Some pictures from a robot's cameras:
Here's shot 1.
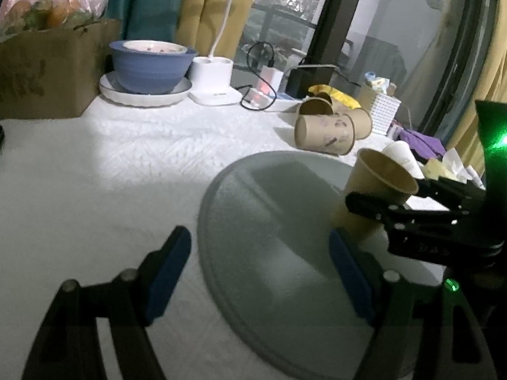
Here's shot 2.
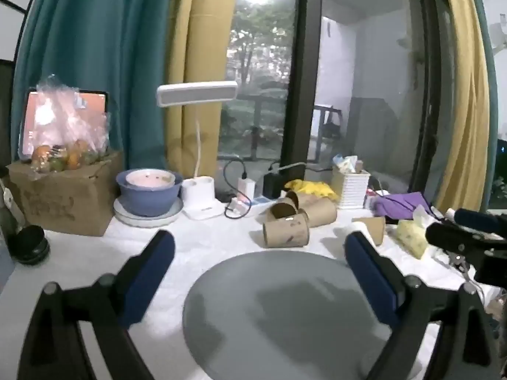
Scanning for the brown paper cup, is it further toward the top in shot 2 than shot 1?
no
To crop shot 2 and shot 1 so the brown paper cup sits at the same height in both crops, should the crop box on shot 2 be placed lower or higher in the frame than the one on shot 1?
lower
